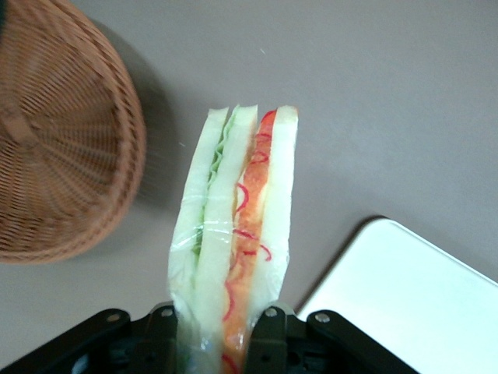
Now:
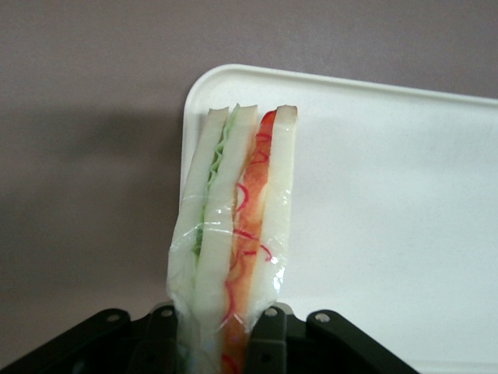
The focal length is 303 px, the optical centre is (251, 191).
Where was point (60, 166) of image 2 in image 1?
hidden
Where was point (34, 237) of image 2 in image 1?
hidden
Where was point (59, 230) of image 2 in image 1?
hidden
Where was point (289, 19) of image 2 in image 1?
[428, 208]
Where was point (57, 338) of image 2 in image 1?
on the gripper
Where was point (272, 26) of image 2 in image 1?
[419, 208]
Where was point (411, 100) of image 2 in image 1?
[462, 265]
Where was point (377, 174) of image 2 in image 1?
[429, 292]
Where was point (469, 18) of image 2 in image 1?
out of view
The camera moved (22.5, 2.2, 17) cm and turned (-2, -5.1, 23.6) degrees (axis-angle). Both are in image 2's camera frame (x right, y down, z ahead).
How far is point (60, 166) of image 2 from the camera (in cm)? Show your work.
In image 1: hidden, so can't triangulate
Depth: about 21.7 cm
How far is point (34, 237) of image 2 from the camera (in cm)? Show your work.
In image 1: hidden, so can't triangulate
Depth: about 23.2 cm
